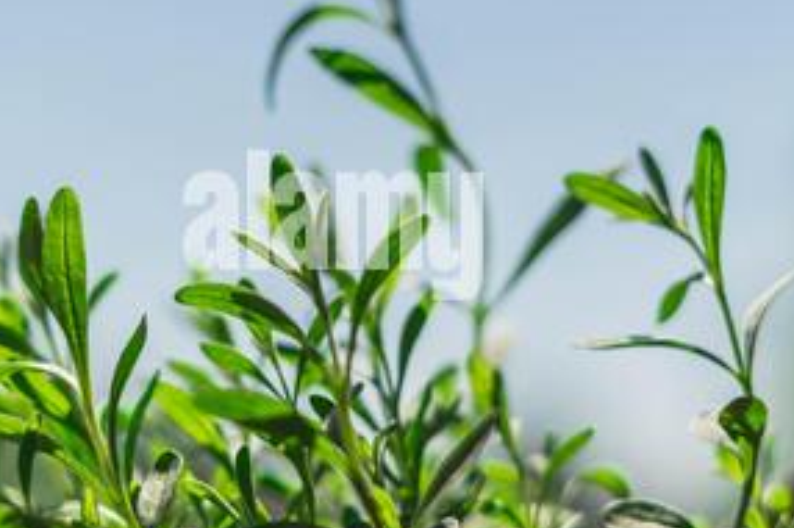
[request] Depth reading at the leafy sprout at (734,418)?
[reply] Depth: 43.6 cm.
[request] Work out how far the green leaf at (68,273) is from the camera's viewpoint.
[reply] 44.2 cm, roughly.
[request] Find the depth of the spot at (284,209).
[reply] The camera is 44.5 cm from the spot at (284,209).
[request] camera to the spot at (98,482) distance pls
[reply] I'd say 44.7 cm.
